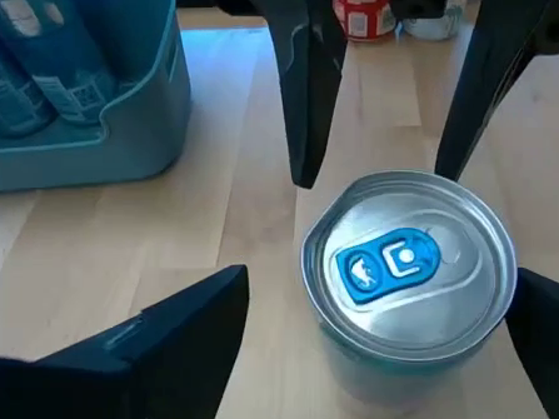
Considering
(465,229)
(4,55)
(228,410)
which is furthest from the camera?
(4,55)

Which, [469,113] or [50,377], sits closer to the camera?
[50,377]

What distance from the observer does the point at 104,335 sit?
7.2 cm

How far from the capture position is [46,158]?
275 millimetres

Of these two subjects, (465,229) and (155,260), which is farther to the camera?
(155,260)

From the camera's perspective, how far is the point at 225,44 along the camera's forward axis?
400mm

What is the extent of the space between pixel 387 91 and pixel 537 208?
15.1 cm

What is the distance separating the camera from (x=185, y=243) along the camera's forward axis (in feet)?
0.887

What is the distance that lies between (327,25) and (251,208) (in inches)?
6.02

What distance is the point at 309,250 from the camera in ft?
0.353

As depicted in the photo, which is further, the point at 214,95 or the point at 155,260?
the point at 214,95

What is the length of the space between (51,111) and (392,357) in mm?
359

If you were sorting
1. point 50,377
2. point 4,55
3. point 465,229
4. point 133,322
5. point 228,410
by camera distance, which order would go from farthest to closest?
point 4,55 > point 228,410 > point 465,229 > point 133,322 > point 50,377

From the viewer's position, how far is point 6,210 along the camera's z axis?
30.7 centimetres

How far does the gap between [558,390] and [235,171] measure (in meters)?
0.251

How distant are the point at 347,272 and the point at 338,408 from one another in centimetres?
13.0

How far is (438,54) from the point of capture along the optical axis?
13.97 inches

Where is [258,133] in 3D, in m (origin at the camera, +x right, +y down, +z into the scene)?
(-0.016, -0.060, 0.322)

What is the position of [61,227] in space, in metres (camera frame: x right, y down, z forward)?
(-0.146, 0.012, 0.291)

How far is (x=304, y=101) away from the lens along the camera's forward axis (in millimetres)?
135

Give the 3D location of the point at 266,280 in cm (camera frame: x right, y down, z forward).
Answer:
(-0.7, 4.3, 24.7)

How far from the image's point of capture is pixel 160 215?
286 mm

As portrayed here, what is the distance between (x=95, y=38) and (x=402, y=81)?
259 mm
